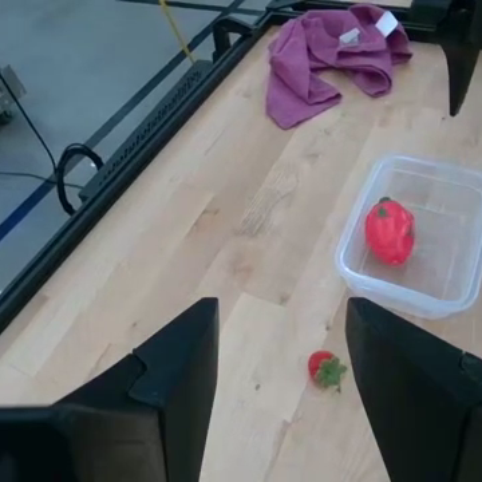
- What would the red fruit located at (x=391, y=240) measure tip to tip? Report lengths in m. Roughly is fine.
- About 0.06 m.
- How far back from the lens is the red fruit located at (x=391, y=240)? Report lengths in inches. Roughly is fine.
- Its depth is about 16 in.
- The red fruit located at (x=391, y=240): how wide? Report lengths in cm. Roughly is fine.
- Close to 4 cm.
